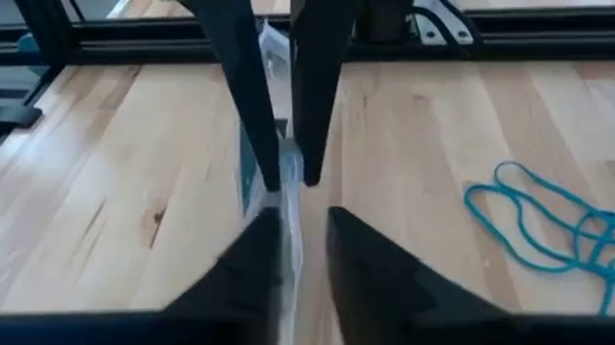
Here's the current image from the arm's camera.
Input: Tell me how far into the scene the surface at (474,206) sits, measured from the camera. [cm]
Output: 30.8 cm from the camera.
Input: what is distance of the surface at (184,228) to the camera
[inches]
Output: 11.9 in, roughly.
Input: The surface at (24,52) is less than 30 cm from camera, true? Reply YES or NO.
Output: NO.
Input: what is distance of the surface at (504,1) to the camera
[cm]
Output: Around 50.5 cm.
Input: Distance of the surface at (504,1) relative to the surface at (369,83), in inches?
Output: approx 8.9 in
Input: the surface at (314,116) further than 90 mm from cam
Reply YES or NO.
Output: YES.
